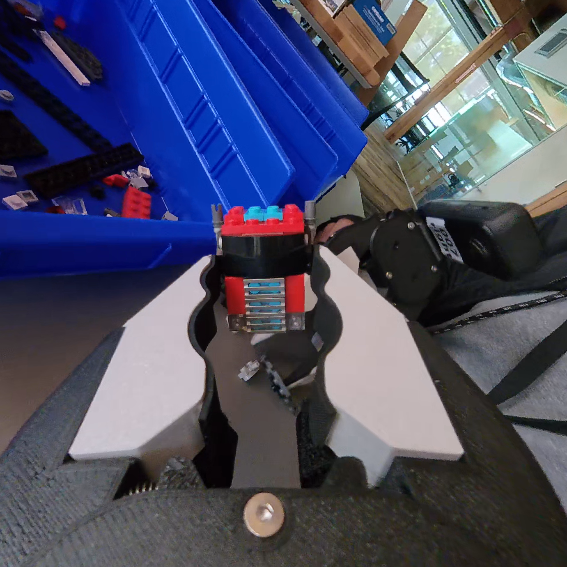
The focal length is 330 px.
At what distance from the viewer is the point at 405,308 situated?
271 millimetres

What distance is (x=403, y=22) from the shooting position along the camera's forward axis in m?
1.50

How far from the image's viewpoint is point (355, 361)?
8.2cm

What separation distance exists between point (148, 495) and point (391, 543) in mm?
37

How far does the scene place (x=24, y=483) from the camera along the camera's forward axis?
0.177ft

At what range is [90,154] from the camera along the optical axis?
0.734 ft

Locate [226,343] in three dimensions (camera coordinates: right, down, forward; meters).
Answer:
(-0.042, 0.044, 0.233)

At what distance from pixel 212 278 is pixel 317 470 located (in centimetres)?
16.3

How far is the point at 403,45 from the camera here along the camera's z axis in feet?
4.97

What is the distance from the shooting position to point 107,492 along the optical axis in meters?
0.05

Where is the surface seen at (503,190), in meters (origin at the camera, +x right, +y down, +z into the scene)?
(2.839, -1.186, 4.552)

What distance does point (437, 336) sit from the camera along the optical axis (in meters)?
0.39

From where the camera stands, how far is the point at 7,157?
7.06 inches

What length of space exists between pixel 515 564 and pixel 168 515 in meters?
0.05

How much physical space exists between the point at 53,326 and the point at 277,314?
0.378 ft

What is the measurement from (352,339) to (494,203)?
0.17 m

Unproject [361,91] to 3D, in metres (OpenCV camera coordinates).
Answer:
(0.367, -0.919, 1.653)
